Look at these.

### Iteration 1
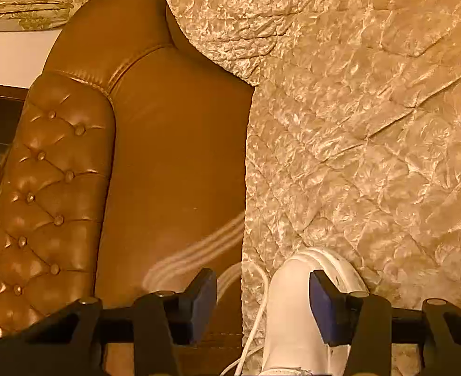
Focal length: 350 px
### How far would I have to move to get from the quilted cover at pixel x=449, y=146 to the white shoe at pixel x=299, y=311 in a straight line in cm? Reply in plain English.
Going straight from the quilted cover at pixel x=449, y=146 to the white shoe at pixel x=299, y=311 covers 16.0 cm.

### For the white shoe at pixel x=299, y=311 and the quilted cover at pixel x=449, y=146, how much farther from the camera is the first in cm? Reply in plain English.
The camera's distance to the white shoe at pixel x=299, y=311 is greater than its distance to the quilted cover at pixel x=449, y=146 by 3.8 cm.

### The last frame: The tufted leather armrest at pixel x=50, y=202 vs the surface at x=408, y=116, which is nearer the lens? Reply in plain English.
Looking at the tufted leather armrest at pixel x=50, y=202 and the surface at x=408, y=116, the camera sits closer to the surface at x=408, y=116.


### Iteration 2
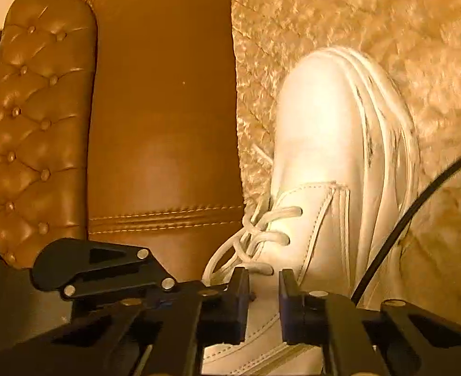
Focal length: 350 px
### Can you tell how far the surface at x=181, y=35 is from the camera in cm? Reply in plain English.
From the viewpoint of this photo, the surface at x=181, y=35 is 56.5 cm away.

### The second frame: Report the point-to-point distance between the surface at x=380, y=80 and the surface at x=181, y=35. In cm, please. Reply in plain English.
Straight-line distance, the surface at x=380, y=80 to the surface at x=181, y=35: 44.7 cm.


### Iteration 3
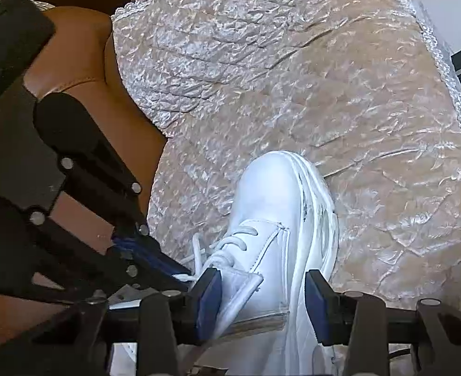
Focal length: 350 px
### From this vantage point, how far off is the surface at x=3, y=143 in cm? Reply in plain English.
Along the camera's viewing axis, the surface at x=3, y=143 is 13.5 cm out.

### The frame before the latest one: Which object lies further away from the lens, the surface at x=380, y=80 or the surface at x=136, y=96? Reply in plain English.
Between the surface at x=380, y=80 and the surface at x=136, y=96, the more distant from the lens is the surface at x=136, y=96.


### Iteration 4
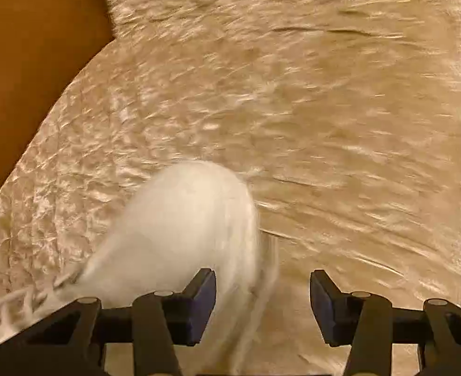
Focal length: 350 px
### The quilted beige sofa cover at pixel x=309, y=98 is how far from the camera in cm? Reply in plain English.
The camera sees the quilted beige sofa cover at pixel x=309, y=98 at a depth of 31.4 cm.

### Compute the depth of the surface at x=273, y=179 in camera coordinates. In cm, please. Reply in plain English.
The distance between the lens and the surface at x=273, y=179 is 28.0 cm.

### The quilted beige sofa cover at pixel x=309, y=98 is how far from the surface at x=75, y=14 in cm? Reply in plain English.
The vector from the surface at x=75, y=14 to the quilted beige sofa cover at pixel x=309, y=98 has a length of 45.0 cm.

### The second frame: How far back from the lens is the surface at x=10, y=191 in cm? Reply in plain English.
Measured from the camera, the surface at x=10, y=191 is 58.8 cm away.


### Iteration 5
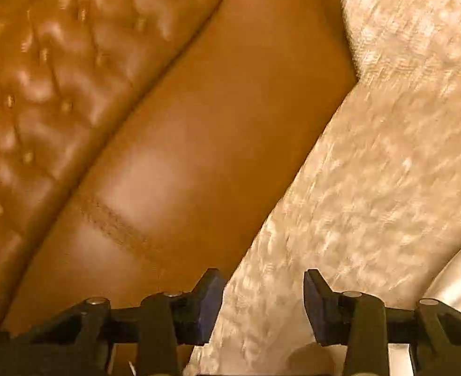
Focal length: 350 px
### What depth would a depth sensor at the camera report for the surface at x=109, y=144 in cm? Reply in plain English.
The camera is separated from the surface at x=109, y=144 by 52.1 cm.

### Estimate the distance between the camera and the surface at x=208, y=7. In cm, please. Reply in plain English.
From the look of it, the surface at x=208, y=7 is 56.0 cm from the camera.


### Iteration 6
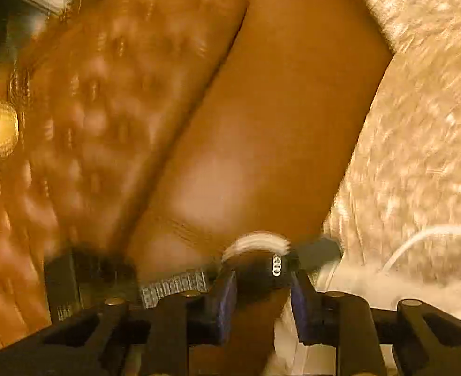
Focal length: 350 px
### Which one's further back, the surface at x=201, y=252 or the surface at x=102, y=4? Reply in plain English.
Depth comparison of the surface at x=201, y=252 and the surface at x=102, y=4: the farther is the surface at x=102, y=4.

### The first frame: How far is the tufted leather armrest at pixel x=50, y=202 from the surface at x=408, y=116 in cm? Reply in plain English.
The distance separating the tufted leather armrest at pixel x=50, y=202 and the surface at x=408, y=116 is roughly 62.6 cm.

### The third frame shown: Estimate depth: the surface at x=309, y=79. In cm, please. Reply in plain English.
The estimated depth of the surface at x=309, y=79 from the camera is 44.5 cm.

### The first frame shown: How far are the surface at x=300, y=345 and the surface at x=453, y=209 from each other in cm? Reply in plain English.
The estimated distance from the surface at x=453, y=209 to the surface at x=300, y=345 is 14.1 cm.

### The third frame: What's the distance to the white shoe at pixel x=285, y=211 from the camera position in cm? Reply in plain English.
The distance from the camera to the white shoe at pixel x=285, y=211 comes out to 27.6 cm.

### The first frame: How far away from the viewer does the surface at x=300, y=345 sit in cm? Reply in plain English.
The distance between the lens and the surface at x=300, y=345 is 22.6 cm.

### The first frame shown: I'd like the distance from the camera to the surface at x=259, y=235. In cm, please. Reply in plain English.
The surface at x=259, y=235 lies at roughly 49.5 cm from the camera.

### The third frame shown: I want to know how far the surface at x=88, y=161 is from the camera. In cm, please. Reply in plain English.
The surface at x=88, y=161 appears at a camera distance of 18.1 cm.

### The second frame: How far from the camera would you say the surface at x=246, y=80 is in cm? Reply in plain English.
The camera sees the surface at x=246, y=80 at a depth of 49.0 cm.

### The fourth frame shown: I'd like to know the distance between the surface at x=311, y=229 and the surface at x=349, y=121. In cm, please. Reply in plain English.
From the surface at x=311, y=229 to the surface at x=349, y=121 it is 10.5 cm.

